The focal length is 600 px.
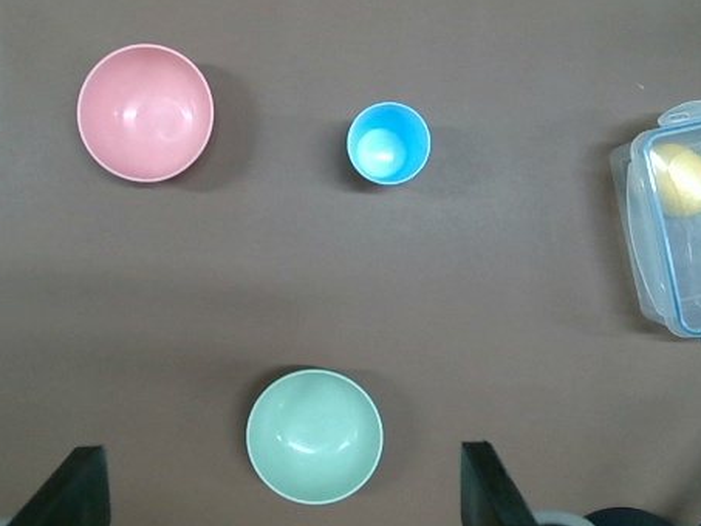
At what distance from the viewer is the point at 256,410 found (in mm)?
609

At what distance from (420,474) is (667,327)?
29.2cm

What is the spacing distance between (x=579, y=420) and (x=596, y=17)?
0.427 m

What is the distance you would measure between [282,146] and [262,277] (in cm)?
14.1

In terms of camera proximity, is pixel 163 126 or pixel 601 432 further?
pixel 601 432

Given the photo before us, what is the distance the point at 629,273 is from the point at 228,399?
0.446 meters

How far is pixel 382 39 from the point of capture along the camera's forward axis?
0.622 m

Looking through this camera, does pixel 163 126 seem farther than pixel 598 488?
No

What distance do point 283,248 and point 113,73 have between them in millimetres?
245

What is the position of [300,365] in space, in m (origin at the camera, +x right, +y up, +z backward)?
(-0.053, -0.109, -0.642)

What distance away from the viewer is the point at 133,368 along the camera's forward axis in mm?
635

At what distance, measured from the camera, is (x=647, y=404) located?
654 millimetres

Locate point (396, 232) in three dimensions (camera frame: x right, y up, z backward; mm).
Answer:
(48, 32, -635)

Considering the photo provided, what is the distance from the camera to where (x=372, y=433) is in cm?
62.3

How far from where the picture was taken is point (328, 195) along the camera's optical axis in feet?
2.069

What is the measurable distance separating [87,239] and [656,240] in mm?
575

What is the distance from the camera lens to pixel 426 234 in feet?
2.088

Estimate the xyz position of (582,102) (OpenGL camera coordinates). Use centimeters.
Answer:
(24.4, 16.9, -63.2)

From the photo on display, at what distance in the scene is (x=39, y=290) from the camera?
62.7 cm

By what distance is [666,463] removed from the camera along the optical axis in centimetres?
65.8
